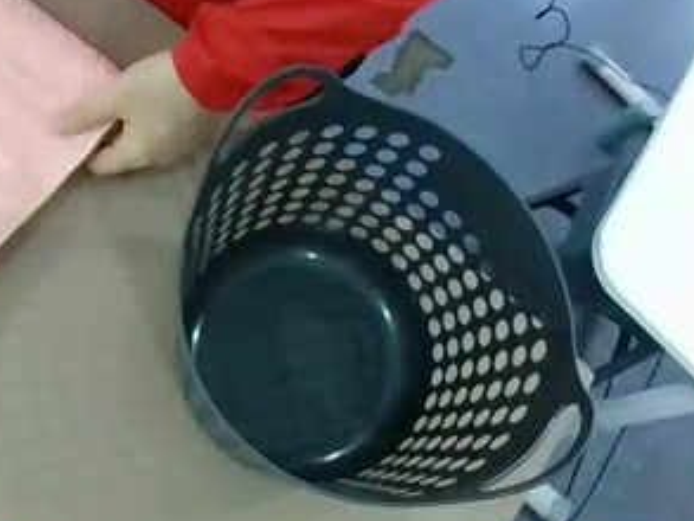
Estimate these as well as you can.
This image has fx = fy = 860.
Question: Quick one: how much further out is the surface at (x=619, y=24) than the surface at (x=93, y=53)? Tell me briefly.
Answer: That's about 1.475 metres.

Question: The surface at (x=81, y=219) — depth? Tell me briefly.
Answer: The camera is 0.654 metres from the surface at (x=81, y=219).

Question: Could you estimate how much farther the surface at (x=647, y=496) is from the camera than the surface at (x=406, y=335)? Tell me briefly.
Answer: About 1.073 metres.

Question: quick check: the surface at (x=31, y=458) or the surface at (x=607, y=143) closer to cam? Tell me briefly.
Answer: The surface at (x=31, y=458) is nearer.

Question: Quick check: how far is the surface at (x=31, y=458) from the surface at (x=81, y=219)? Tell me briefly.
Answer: Around 0.192 metres, point to point.

